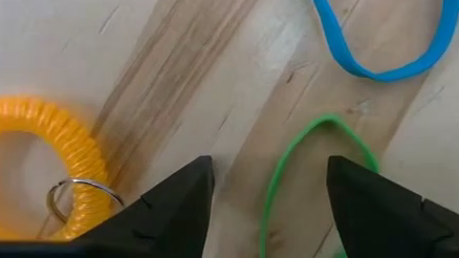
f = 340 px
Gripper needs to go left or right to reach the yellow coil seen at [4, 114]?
Left.

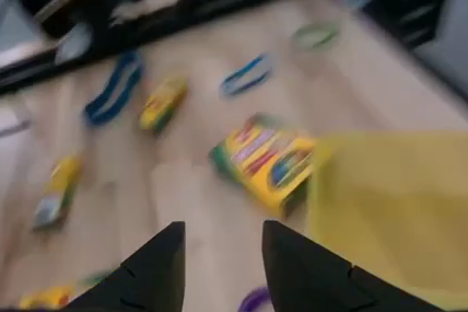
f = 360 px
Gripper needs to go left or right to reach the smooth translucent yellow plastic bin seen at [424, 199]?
Right.

